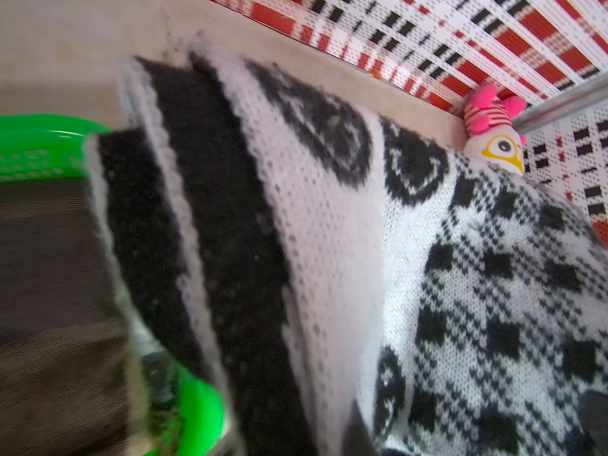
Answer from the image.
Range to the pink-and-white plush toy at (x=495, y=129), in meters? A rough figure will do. ~0.47 meters
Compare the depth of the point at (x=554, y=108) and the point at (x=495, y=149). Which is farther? the point at (x=554, y=108)
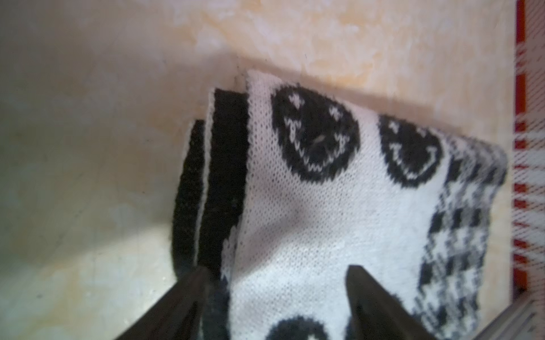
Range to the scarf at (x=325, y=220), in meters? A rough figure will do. ~0.12 meters
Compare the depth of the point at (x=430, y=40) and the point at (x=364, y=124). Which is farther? the point at (x=430, y=40)
